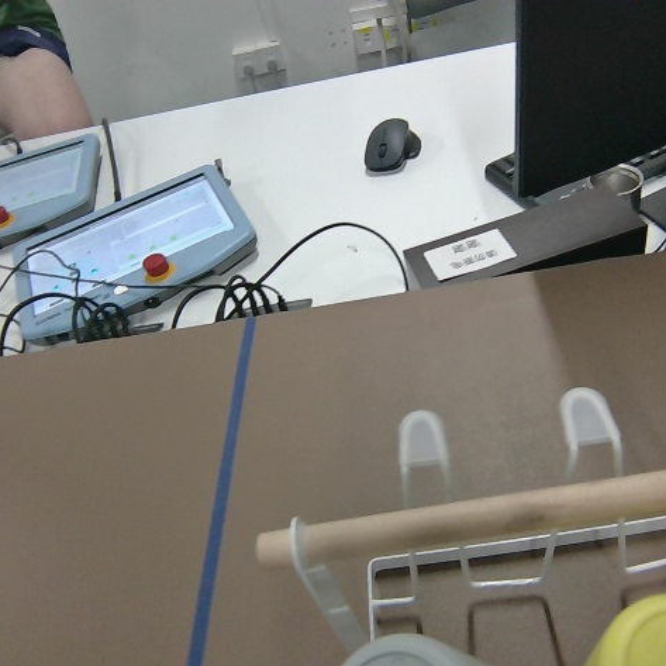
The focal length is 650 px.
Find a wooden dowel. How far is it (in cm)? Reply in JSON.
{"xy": [637, 496], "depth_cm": 22.1}
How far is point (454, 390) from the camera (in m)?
0.48
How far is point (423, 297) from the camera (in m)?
0.56
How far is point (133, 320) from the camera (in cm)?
77.0
